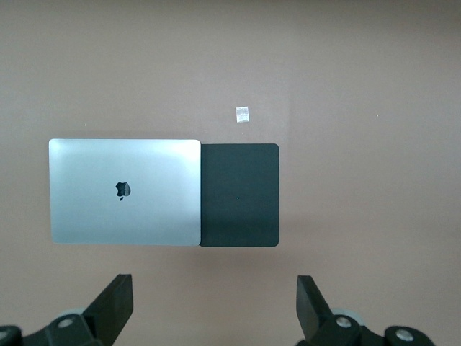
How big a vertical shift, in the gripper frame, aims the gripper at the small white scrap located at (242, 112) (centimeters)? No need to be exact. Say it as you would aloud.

Up: fifteen centimetres.

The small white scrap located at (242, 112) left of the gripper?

No.

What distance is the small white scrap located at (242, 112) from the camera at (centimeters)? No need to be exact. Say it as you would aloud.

Fifty-four centimetres.

